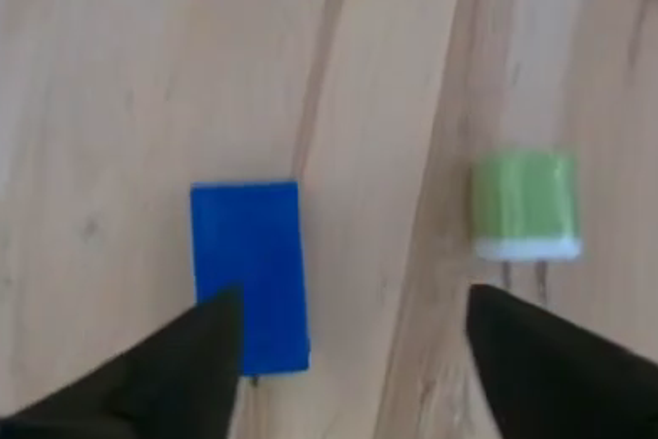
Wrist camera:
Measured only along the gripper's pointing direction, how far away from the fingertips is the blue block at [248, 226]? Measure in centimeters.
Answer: 6.1
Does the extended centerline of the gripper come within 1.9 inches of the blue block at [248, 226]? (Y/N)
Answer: Y
